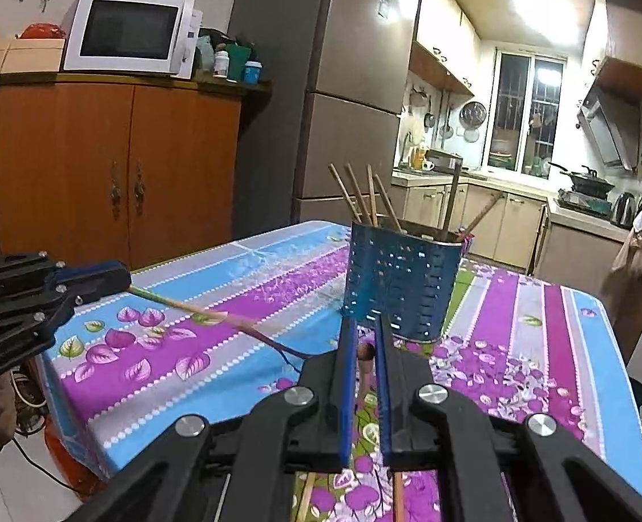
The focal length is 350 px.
<question>How far is the spot at <349, 17> from where the picture was taken? Roughly is fine.</question>
<answer>About 98 centimetres.</answer>
<question>Camera-to-spot at <249, 368> range? Roughly is fine.</question>
<answer>About 37 centimetres.</answer>
<question>Is the spot at <332, 255> farther from the camera than the spot at <424, 128>?</question>
<answer>Nope.</answer>
<question>Please report the distance between the lens and the spot at <282, 307>. Roughly is fine.</question>
<answer>About 50 centimetres.</answer>
<question>Guess how far the spot at <92, 143> is from the lens. Roughly is fine.</question>
<answer>About 74 centimetres.</answer>
<question>93 centimetres: is the spot at <622, 241> farther than that from the camera?</question>
<answer>Yep.</answer>
